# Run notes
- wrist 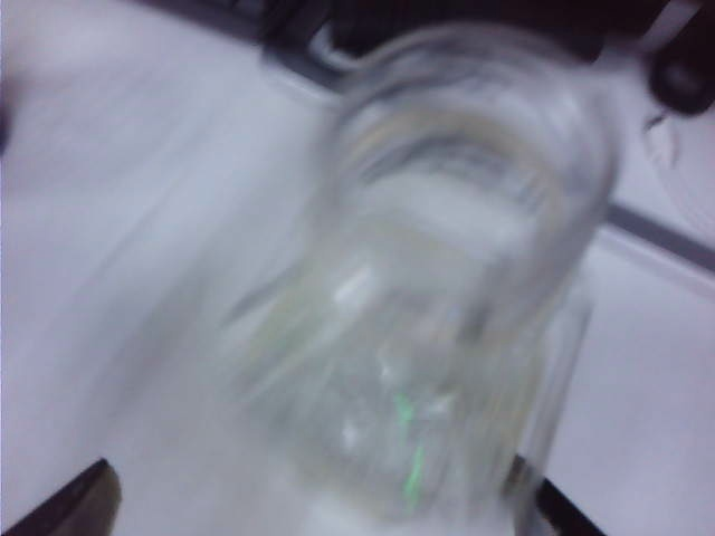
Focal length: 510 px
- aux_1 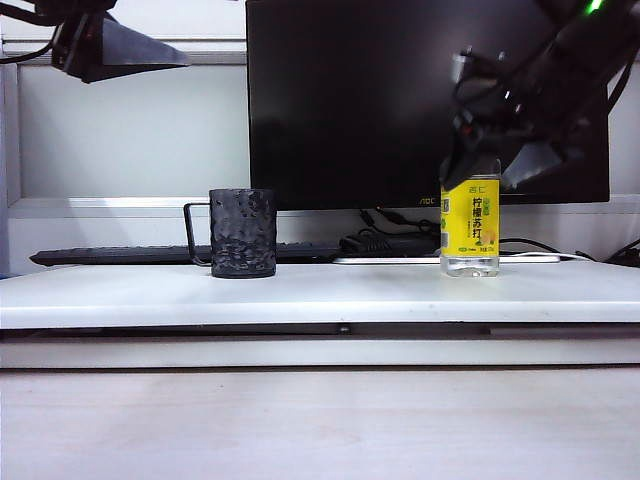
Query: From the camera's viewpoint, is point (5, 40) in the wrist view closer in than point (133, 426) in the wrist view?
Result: no
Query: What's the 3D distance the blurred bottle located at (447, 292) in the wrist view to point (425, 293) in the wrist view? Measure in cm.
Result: 1.0 cm
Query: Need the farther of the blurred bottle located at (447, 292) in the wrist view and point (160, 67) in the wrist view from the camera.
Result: point (160, 67) in the wrist view
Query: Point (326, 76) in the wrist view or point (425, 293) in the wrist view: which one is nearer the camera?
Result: point (425, 293) in the wrist view
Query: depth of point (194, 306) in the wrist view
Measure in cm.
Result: 21.9 cm
